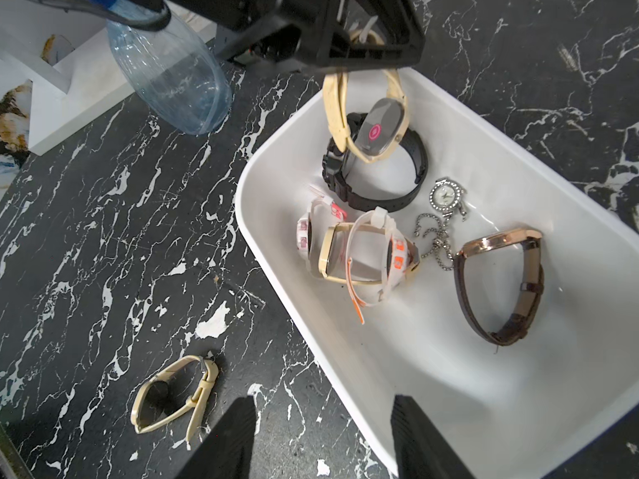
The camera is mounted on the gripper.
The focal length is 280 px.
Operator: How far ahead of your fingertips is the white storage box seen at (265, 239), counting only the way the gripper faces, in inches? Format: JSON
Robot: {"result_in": 5.3}
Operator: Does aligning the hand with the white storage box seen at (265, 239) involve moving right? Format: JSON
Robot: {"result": false}
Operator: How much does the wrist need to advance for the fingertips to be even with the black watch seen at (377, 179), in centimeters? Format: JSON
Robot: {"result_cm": 19.4}
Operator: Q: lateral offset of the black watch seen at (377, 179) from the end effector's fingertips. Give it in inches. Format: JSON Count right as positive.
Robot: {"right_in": 1.8}
